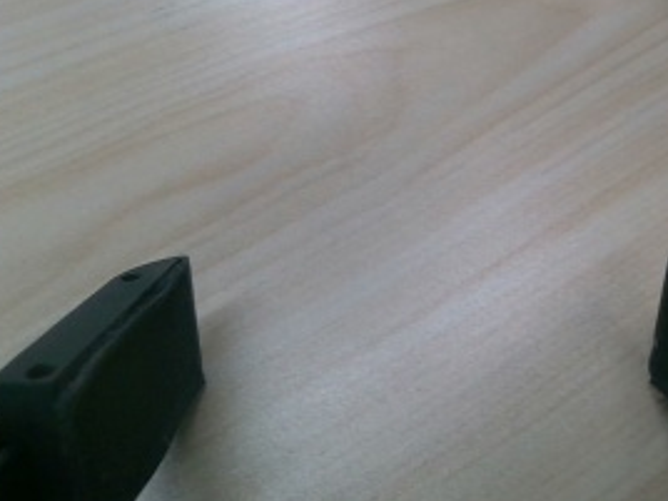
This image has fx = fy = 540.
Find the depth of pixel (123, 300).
Approximately 74 millimeters
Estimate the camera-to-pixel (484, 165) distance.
Approximately 120 millimeters
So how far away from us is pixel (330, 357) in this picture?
Approximately 101 millimeters
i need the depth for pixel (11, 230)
Approximately 118 millimeters
